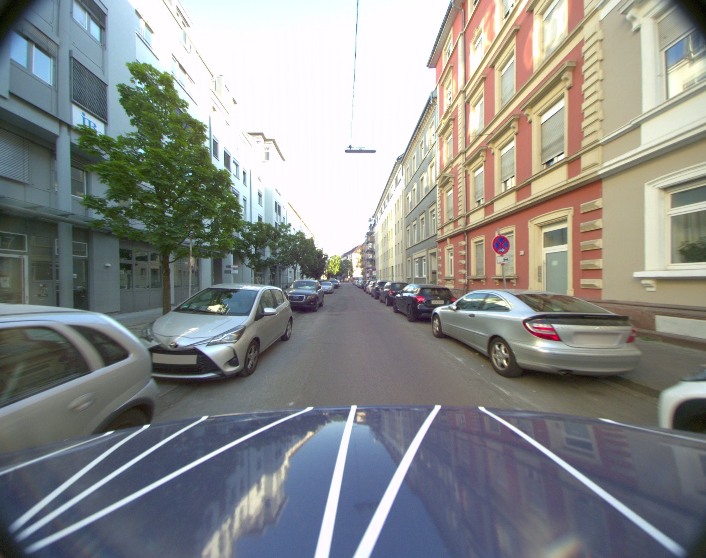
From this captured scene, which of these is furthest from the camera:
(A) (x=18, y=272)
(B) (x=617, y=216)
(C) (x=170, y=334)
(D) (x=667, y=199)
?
(A) (x=18, y=272)

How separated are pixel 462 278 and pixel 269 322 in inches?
482

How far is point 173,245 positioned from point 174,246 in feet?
0.20

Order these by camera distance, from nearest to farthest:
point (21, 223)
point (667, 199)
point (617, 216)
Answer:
1. point (667, 199)
2. point (617, 216)
3. point (21, 223)

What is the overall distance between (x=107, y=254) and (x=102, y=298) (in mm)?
1820

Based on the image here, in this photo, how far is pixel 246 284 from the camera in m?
26.1

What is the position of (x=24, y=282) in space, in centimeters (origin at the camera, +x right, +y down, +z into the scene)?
(-1035, 1, 777)

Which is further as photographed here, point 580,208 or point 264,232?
point 264,232

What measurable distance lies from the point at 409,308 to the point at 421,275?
13781 mm

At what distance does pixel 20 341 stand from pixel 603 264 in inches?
394

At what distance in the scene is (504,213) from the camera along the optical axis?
10.2 meters

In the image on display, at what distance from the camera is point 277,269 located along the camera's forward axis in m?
33.4

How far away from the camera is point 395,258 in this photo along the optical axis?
33673mm

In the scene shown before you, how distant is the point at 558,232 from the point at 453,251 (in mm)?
7042

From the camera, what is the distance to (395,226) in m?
33.6

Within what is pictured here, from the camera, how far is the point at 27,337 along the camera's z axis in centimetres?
171

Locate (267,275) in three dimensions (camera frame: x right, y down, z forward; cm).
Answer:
(-1098, -83, 3124)

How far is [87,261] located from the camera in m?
9.63

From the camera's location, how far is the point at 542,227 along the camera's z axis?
28.1 ft

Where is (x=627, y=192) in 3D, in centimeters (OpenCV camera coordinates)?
(655, -214, 594)

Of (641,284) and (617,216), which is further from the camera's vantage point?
(617,216)

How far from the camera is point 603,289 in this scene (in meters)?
6.52

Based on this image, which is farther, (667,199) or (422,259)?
(422,259)
